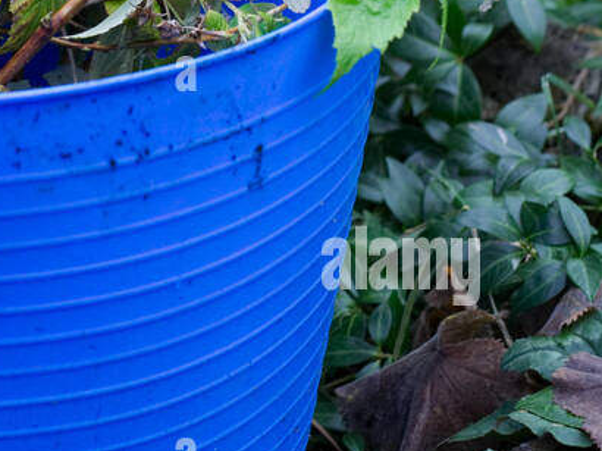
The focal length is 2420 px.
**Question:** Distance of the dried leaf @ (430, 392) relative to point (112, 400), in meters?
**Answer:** Around 0.291 m

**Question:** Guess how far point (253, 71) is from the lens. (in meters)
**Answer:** Around 1.044 m

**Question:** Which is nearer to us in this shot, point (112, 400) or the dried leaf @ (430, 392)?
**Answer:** Point (112, 400)

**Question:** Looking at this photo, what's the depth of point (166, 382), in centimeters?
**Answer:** Around 107.9 cm

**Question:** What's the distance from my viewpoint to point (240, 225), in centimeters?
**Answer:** Around 107.6 cm

